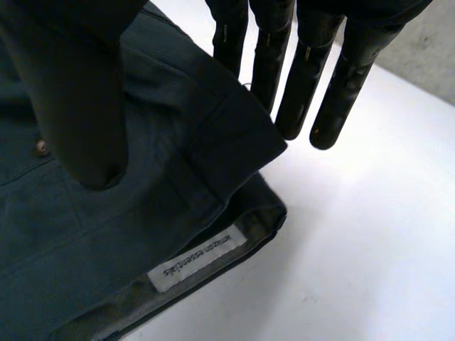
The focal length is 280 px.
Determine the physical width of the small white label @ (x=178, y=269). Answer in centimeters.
1.5 cm
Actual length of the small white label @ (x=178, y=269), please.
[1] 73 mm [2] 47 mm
1
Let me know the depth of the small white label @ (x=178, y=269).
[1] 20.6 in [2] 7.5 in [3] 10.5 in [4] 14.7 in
2
